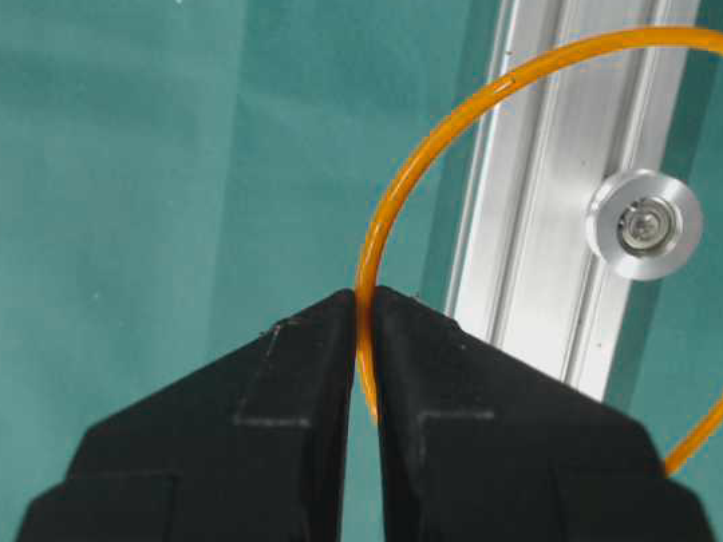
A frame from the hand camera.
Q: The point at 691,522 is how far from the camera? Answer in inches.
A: Around 2.8 in
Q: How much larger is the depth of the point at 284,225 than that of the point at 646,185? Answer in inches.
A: Around 2.8 in
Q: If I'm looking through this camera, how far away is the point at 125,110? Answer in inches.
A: Around 12.2 in
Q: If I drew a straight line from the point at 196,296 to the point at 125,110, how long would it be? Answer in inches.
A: Around 2.9 in
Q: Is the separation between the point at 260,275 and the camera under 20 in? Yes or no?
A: Yes
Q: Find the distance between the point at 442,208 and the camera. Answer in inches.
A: Around 12.7 in
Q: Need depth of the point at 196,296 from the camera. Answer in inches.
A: Around 13.1 in
